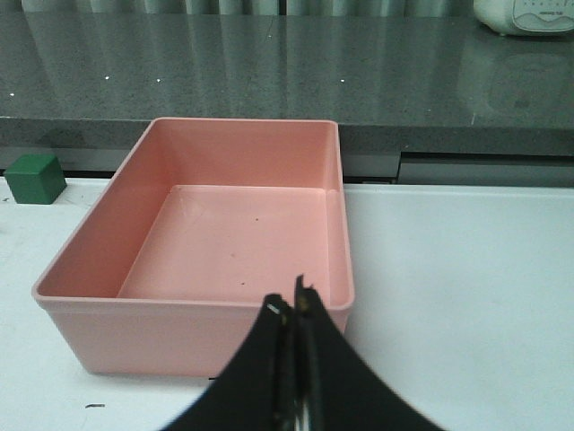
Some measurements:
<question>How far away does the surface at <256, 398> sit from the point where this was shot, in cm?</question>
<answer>7.0 centimetres from the camera.</answer>
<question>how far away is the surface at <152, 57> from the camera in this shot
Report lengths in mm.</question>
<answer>Close to 820 millimetres.</answer>
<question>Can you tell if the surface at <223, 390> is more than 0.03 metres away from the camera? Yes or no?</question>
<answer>yes</answer>
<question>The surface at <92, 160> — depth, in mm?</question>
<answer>The camera is 644 millimetres from the surface at <92, 160>.</answer>
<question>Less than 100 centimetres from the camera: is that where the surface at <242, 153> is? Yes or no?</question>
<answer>yes</answer>
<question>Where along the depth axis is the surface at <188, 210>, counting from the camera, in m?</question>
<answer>Roughly 0.579 metres.</answer>
